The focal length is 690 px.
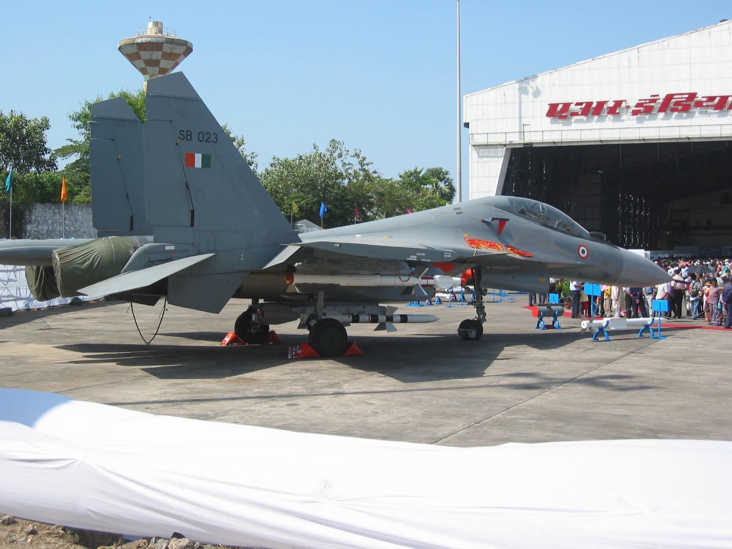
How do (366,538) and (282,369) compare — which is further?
(282,369)

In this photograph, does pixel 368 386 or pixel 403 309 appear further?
pixel 403 309

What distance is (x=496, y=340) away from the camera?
49.8 ft

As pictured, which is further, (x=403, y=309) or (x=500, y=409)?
(x=403, y=309)

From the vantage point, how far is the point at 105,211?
1329 centimetres

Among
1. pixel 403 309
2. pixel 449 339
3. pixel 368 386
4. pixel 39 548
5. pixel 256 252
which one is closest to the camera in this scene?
pixel 39 548

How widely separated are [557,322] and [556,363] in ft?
22.3

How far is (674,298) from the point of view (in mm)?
21041

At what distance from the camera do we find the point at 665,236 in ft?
239

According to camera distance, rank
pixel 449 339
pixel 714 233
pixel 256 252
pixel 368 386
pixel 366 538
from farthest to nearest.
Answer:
pixel 714 233, pixel 449 339, pixel 256 252, pixel 368 386, pixel 366 538

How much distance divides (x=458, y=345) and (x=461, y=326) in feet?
2.72

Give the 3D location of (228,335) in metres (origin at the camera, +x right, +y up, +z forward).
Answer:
(-2.90, -1.29, 14.58)

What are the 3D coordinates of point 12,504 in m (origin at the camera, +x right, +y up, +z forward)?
(-2.20, -1.43, 4.31)

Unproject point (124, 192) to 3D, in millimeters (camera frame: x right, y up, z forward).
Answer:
(-4687, 1587, 13472)

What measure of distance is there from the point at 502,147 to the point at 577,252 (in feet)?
80.3

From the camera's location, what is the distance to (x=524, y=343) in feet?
47.9

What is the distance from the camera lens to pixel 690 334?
54.0 ft

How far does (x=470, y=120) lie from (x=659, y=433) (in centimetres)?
3320

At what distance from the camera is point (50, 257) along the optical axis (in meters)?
11.8

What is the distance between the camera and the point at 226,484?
12.8 ft

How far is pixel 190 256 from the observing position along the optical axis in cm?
1124

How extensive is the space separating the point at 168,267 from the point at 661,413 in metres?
7.10

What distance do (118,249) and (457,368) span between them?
5875 mm
